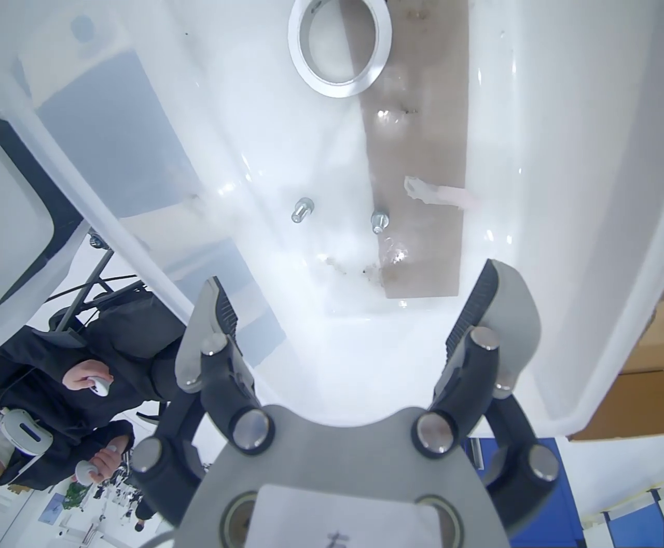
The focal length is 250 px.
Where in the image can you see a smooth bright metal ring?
[339,43]

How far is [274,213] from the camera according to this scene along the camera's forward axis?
19.3 cm

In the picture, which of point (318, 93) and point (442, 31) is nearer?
point (442, 31)

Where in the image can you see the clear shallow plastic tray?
[570,206]

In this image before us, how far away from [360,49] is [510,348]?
15.3cm

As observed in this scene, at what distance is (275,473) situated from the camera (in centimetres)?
5.2

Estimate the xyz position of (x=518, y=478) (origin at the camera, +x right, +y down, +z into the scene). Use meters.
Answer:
(0.046, 0.058, 0.061)

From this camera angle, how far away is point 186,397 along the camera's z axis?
8.0cm

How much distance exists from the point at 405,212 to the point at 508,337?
115 millimetres

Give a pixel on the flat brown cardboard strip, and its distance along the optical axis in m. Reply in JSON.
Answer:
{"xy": [414, 156], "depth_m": 0.156}

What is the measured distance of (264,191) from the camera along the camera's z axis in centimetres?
18.3

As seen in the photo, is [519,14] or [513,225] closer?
[519,14]

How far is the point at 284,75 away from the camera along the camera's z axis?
0.138 metres

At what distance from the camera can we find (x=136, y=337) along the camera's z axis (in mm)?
733

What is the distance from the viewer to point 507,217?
170 mm

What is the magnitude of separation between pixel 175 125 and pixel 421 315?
250 millimetres

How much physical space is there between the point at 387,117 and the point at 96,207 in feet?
0.485

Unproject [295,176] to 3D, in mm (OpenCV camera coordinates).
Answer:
(-31, -58, 173)

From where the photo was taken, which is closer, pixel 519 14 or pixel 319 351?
pixel 519 14

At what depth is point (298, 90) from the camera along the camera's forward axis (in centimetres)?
14.2
